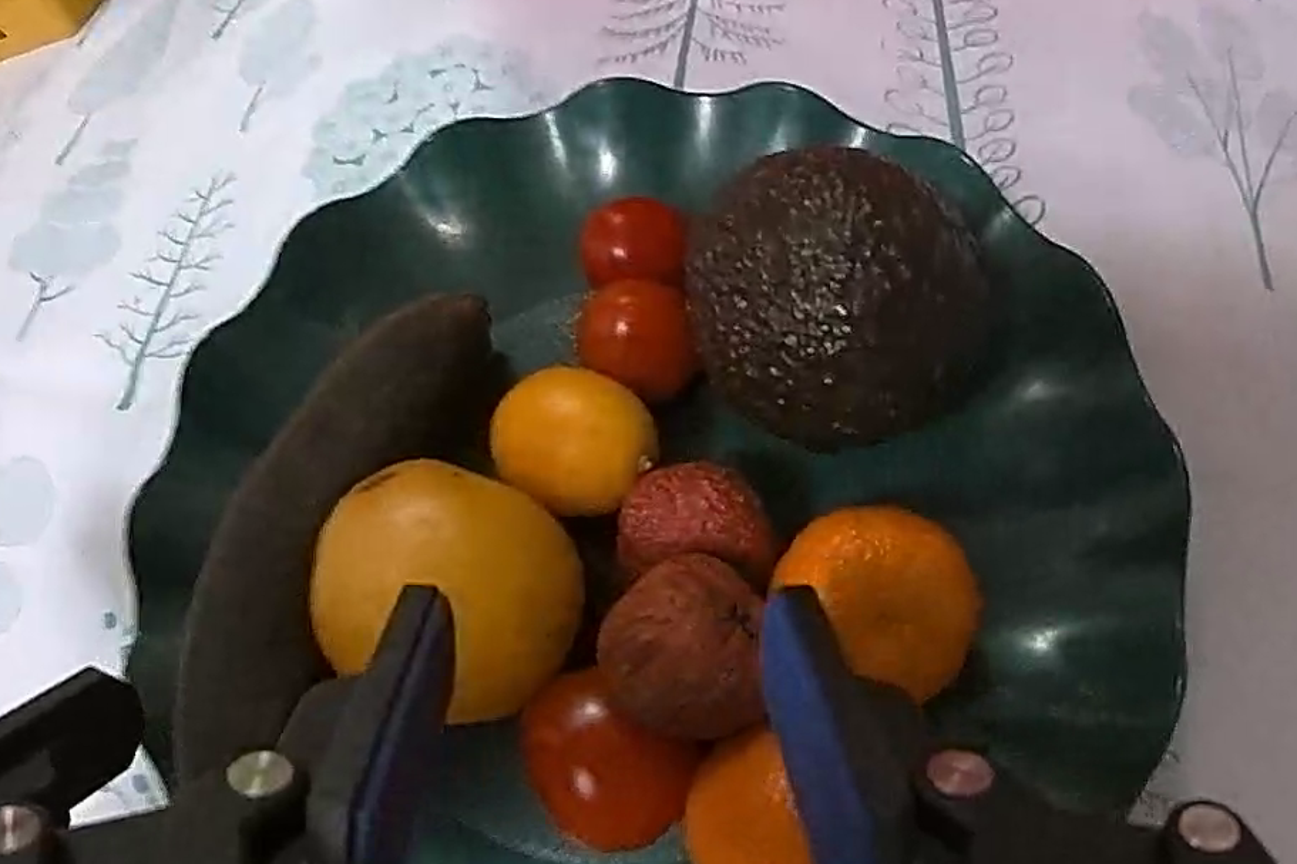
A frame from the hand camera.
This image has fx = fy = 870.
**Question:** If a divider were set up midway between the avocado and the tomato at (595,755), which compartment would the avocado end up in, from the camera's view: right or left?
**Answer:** right

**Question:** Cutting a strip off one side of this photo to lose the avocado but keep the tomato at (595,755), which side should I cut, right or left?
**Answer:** right

